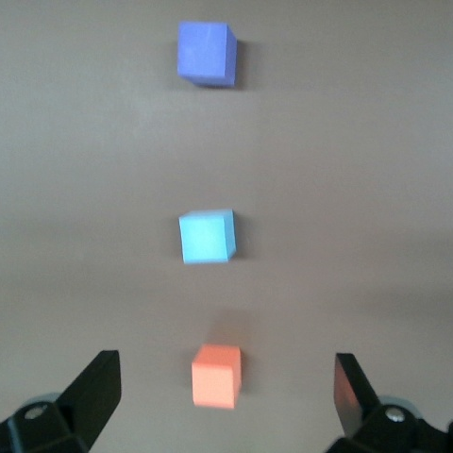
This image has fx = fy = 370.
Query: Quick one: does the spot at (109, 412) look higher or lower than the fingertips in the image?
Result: lower
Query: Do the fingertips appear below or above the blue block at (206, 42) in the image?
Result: below
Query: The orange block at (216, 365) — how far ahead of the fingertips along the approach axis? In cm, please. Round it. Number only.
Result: 35
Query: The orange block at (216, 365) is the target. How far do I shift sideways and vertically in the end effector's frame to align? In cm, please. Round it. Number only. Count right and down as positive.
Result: [-4, 18]
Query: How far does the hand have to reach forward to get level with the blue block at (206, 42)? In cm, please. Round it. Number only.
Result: 30
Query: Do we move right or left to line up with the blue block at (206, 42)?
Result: left
